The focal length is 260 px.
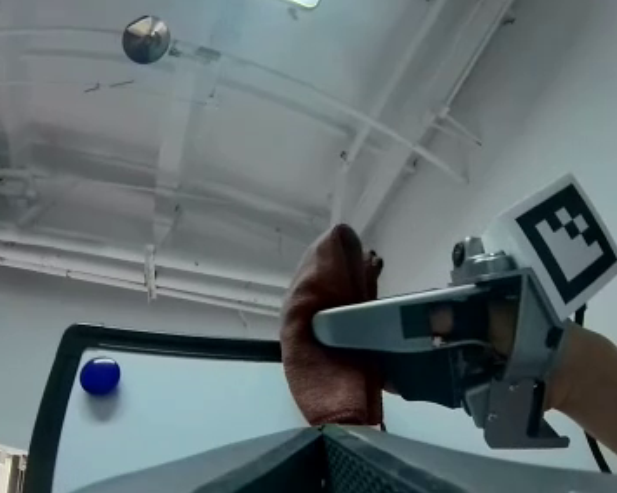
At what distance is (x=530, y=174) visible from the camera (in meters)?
1.201

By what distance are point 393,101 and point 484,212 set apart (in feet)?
3.405

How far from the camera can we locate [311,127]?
6.368ft

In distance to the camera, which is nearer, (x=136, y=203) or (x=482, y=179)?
(x=482, y=179)

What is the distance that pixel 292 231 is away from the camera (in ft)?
8.146

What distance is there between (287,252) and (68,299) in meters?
1.751

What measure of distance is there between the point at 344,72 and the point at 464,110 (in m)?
0.908

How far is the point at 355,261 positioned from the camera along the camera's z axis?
17.2 cm

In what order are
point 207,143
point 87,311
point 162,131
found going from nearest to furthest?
1. point 87,311
2. point 162,131
3. point 207,143

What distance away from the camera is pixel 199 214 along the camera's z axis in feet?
7.295

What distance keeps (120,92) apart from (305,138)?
4.517ft

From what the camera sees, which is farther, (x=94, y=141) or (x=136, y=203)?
(x=136, y=203)

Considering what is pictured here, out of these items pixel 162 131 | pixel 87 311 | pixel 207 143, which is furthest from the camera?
pixel 207 143

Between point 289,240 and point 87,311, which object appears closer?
point 87,311

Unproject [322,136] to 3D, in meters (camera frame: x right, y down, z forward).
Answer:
(0.103, -0.845, 1.989)

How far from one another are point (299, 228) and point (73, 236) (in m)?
1.761

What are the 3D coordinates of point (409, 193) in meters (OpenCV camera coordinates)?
(0.825, -0.456, 2.118)

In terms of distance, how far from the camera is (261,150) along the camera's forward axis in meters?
2.006

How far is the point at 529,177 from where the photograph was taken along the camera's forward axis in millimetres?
1208

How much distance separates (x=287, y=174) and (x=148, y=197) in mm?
1157

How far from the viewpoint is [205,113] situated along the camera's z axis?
1.773 metres

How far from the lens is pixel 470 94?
1.712 meters

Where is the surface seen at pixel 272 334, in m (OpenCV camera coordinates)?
(-0.277, 0.649, 1.868)
